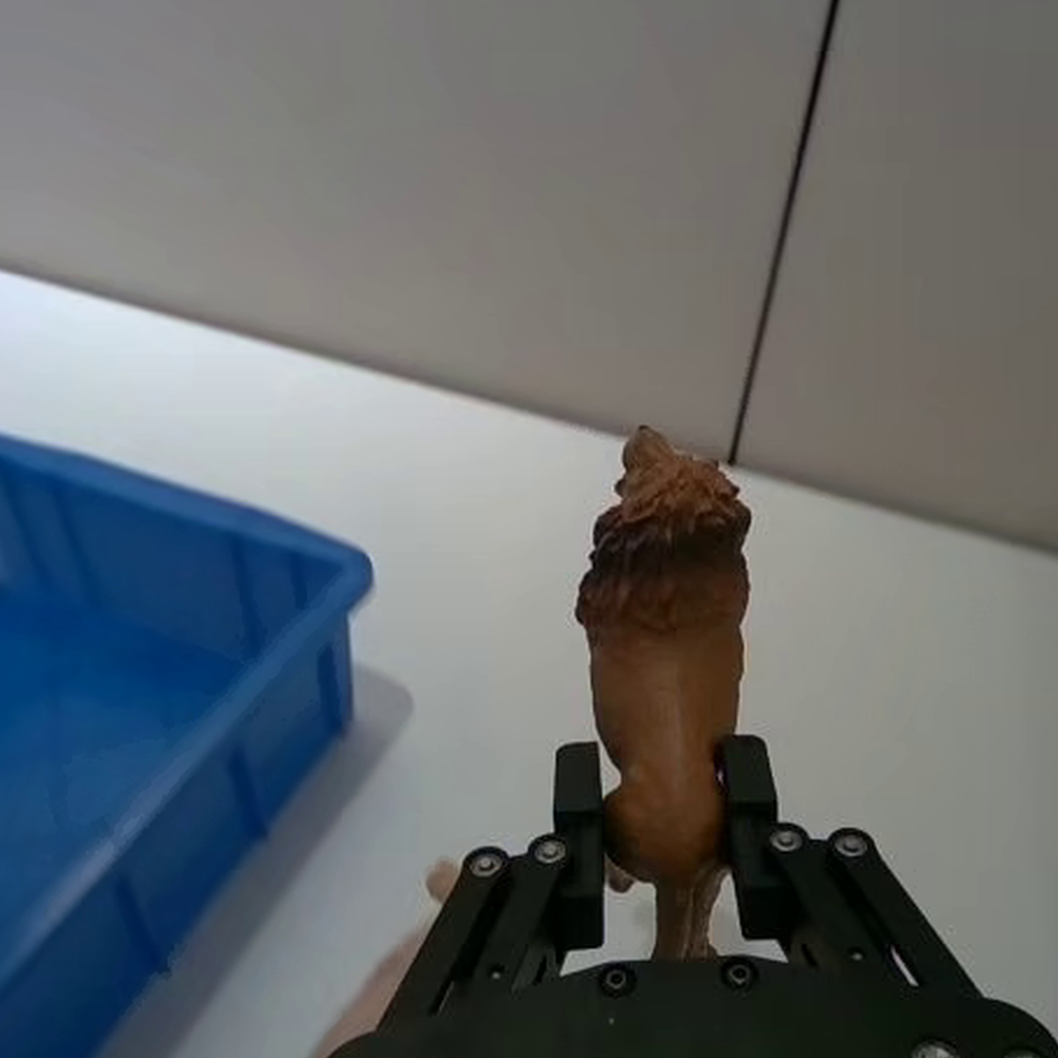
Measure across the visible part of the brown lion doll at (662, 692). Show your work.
Physical size ~ 2.7 cm
Edges: (592, 687), (738, 699)
Size in the image = sqrt((738 - 592)**2 + (699 - 687)**2) = 146 px
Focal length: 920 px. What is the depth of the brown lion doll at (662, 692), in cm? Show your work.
Distance = focal length * physical size / size in the image = 920 * 2.7 / 146 = 17.0 cm
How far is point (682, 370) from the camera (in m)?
0.49
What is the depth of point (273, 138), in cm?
49.0
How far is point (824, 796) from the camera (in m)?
0.34
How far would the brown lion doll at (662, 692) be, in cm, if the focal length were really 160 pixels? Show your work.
Distance = focal length * physical size / size in the image = 160 * 2.7 / 146 = 3.0 cm
